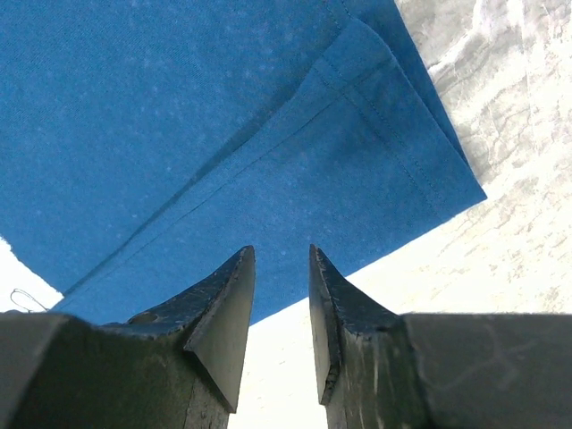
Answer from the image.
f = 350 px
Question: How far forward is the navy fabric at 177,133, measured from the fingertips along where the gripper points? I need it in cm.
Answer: 6.9 centimeters

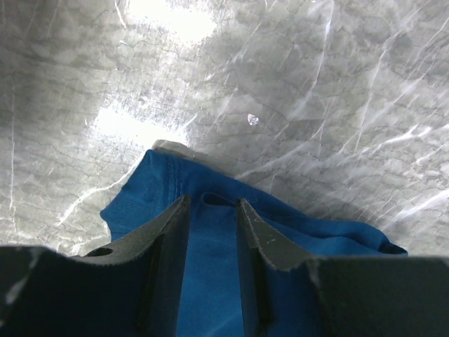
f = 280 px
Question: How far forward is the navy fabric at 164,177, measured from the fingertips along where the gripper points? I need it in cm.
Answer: 2.1 centimeters

